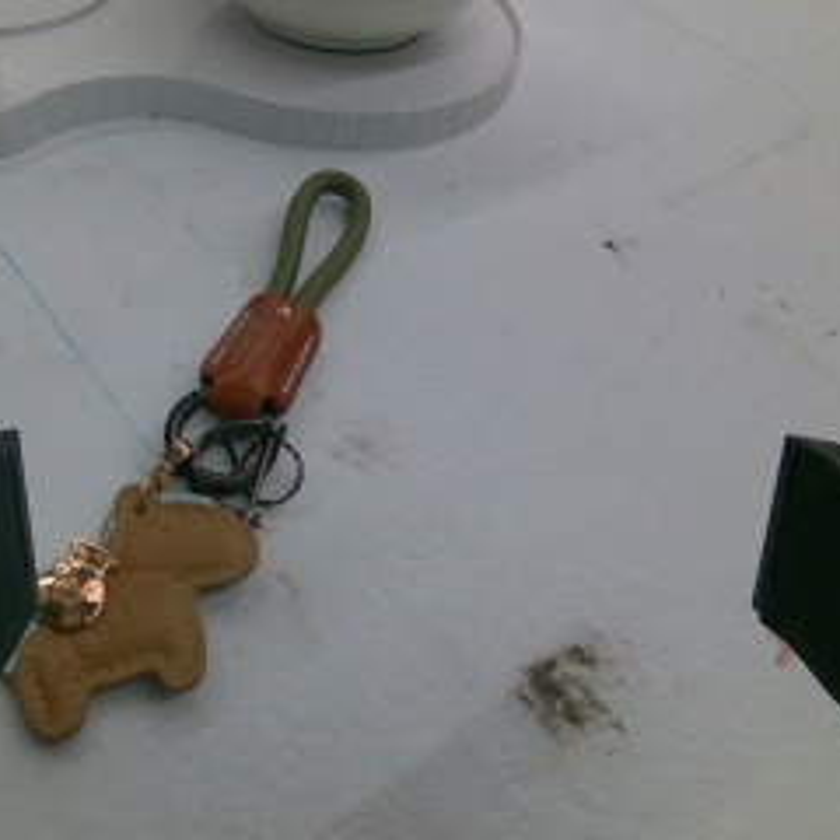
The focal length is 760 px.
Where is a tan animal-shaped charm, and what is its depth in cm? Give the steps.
Pixel: (113, 638)
Endpoints: (71, 734), (184, 501)
Apparent size = sqrt((184 - 71)**2 + (734 - 501)**2) = 259 px
Actual size ~ 5.3 cm
Depth = focal length * actual size / apparent size = 760 * 5.3 / 259 = 15.6 cm
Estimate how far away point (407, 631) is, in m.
0.169
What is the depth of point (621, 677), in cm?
16.8
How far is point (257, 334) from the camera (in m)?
0.197
